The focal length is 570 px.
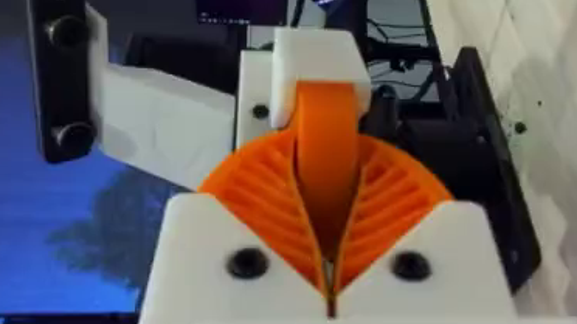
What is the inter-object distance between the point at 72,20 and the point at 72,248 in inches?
90.14

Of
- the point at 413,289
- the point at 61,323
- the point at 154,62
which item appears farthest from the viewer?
the point at 61,323

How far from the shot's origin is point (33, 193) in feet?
8.259

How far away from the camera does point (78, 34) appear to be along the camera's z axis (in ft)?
0.999

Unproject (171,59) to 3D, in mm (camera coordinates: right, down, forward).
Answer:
(-70, -62, 340)

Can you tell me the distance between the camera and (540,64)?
365 mm

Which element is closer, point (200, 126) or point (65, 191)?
point (200, 126)

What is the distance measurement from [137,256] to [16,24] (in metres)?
1.489

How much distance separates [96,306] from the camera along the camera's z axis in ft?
7.574

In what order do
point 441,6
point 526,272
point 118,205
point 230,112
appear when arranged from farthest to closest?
point 118,205 > point 441,6 > point 526,272 > point 230,112

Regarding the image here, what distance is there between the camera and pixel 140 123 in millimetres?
316

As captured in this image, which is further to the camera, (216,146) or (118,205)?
(118,205)

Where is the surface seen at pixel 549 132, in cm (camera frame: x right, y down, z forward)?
(16.6, -1.9, 35.2)

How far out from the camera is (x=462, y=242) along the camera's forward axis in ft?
0.480

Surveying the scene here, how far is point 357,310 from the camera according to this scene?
0.126 meters

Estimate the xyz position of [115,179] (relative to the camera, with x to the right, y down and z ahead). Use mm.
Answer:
(-771, 72, 2595)

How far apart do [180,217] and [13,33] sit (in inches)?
126.44

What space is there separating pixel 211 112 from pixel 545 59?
0.220 meters

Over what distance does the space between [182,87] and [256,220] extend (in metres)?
0.161

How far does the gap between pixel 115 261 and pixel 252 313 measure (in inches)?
95.04

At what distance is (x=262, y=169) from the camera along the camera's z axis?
173mm

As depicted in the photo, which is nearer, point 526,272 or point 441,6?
point 526,272

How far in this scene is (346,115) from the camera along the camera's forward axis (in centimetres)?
17.1
